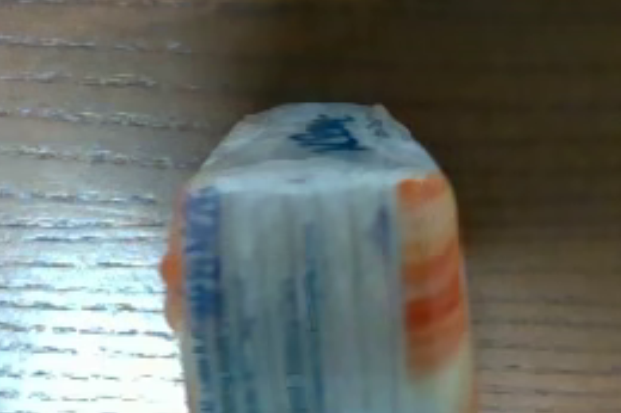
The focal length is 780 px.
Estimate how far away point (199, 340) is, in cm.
7.5
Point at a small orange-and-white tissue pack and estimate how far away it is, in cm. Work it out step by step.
Location: (314, 266)
Endpoints: (191, 393), (472, 373)
Span in the image = sqrt((472 - 191)^2 + (393 - 373)^2) = 282 px
Real span: about 2.8 cm
Depth = focal length * real span / span in the image = 780 * 2.8 / 282 = 7.7 cm
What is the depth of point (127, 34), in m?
0.115
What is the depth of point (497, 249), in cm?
12.4
